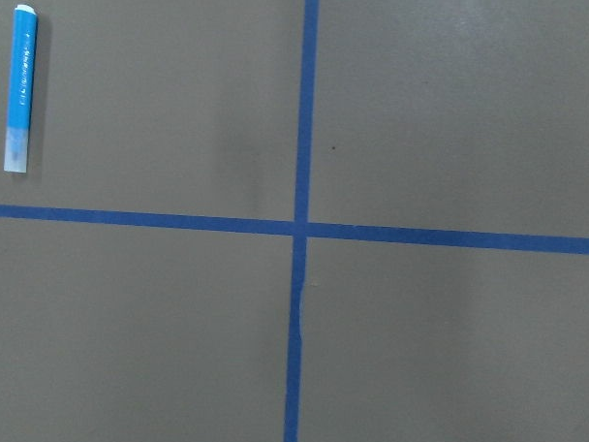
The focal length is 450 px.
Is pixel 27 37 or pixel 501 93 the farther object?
pixel 27 37

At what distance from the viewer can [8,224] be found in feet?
1.205

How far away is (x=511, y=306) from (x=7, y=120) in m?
0.409

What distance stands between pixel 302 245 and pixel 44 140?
0.753 feet

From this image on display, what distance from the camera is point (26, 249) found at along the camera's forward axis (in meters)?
0.363

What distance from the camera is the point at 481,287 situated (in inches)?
11.32

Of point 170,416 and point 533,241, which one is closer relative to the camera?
point 533,241

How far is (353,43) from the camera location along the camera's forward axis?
1.000 feet

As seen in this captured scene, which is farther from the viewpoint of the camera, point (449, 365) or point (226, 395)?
point (226, 395)

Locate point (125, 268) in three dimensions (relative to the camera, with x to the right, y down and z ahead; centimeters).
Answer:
(-13.0, 3.6, 34.3)

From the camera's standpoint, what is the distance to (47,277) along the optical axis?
359 millimetres

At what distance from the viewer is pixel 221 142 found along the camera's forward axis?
1.068 feet

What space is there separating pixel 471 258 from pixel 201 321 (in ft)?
0.635

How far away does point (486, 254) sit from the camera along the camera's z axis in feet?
0.941

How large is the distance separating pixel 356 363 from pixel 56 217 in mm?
258

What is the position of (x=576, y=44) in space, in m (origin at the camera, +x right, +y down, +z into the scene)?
(0.174, -0.109, 0.275)

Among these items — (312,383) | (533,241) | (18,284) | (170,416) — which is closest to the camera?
(533,241)

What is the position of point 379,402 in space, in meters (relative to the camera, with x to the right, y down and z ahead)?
(0.057, 0.122, 0.302)

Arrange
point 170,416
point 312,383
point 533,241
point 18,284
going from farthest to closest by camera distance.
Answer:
point 18,284 > point 170,416 > point 312,383 > point 533,241

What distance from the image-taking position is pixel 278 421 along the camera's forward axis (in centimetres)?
31.7

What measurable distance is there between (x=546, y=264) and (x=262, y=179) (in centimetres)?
19.3

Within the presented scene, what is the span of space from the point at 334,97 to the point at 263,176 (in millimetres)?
74

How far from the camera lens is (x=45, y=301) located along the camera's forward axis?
1.179 feet
